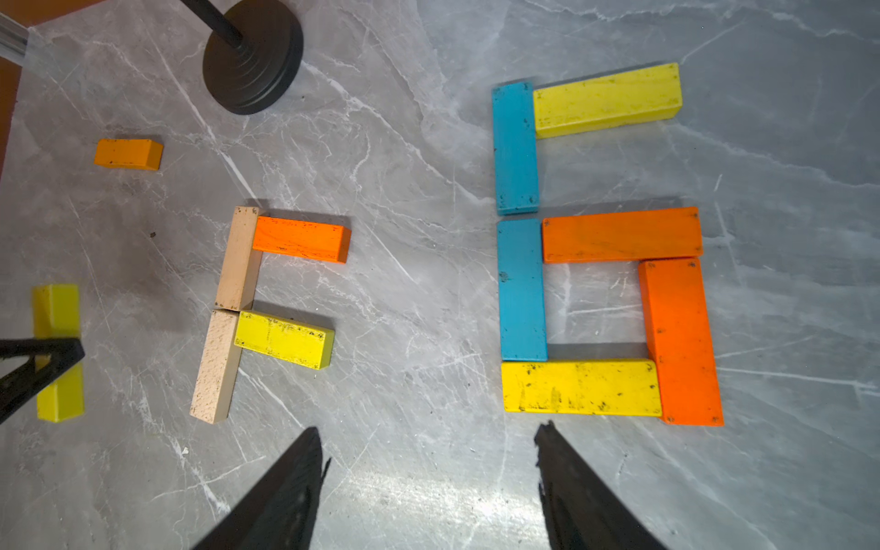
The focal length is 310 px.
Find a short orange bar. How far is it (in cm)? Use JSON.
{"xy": [304, 239], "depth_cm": 26.6}
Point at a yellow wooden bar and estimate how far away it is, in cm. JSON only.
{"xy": [637, 96], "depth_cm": 20.6}
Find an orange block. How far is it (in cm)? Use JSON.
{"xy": [673, 296], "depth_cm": 18.7}
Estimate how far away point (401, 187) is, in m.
0.26
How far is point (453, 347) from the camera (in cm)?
23.4
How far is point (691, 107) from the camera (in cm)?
20.9
